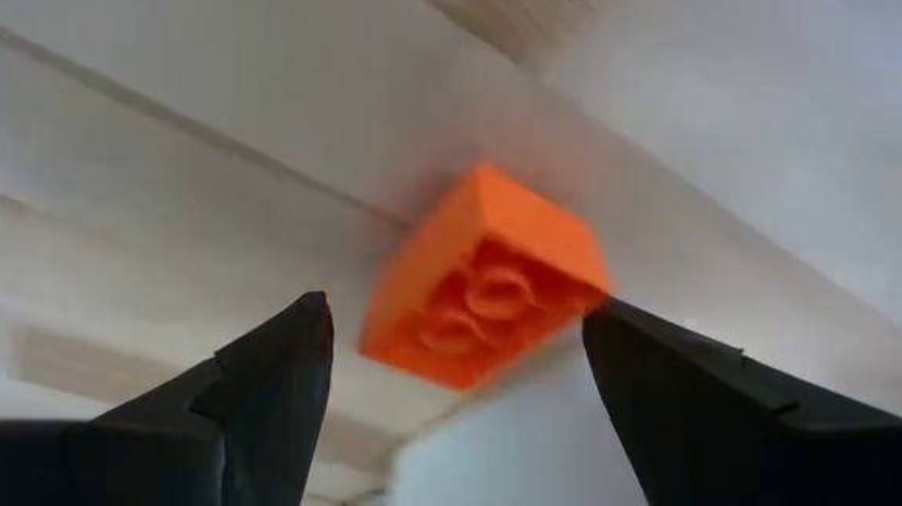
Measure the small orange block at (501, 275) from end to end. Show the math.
Real size ≈ 5.0 cm
Edges: (416, 374), (559, 209)
Apparent size = √((559 − 416)² + (374 − 209)²) = 218 px
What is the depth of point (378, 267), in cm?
13.3
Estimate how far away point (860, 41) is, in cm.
9.1
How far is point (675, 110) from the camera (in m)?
0.10
